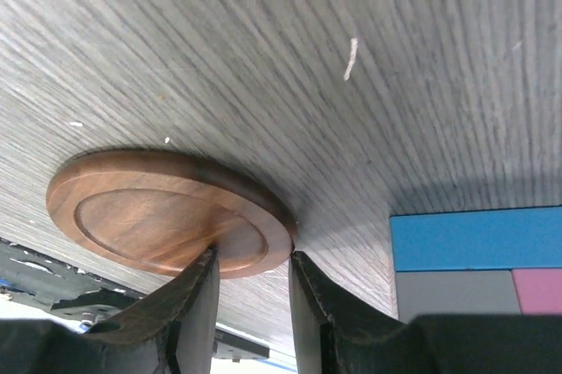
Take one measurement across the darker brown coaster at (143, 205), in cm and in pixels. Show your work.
Real span ≈ 8.2 cm
Edge pixels: (48, 191), (293, 237)
Span in the image = √((293 − 48)² + (237 − 191)²) = 249 px
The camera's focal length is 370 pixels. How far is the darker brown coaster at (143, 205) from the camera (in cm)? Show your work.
Distance from the camera = focal length × real span / span in the image = 370 × 8.2 / 249 = 12.2 cm
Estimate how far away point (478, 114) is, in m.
0.081
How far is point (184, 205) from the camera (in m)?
0.117
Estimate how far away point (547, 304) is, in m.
0.101
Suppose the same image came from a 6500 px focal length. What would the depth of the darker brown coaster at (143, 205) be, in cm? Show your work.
Distance from the camera = focal length × real span / span in the image = 6500 × 8.2 / 249 = 214.1 cm
